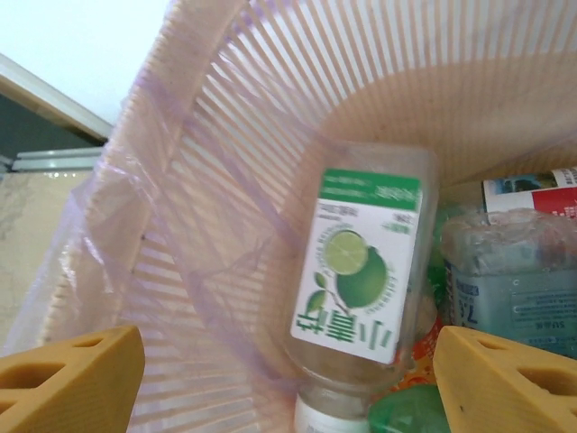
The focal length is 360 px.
Question: How much should the hand move in the plane perpendicular to the gripper's axis to point right at the bin seen at (x=180, y=234)? Reply in plain English.
Answer: That's 0.038m left and 0.011m up.

Question: How far do I shift left or right to line up with the blue-label bottle seen at (x=509, y=280)? Reply in plain English.
Answer: Looks like 0.110m right.

Question: Figure out whether the white-green lime-label bottle seen at (x=361, y=271) lies left or right of the hand. Reply in plain English.
Answer: Confirmed: right.

Question: Tell me the distance between the camera and the white-green lime-label bottle seen at (x=361, y=271). Reply in plain English.
Answer: I'd say 0.177m.

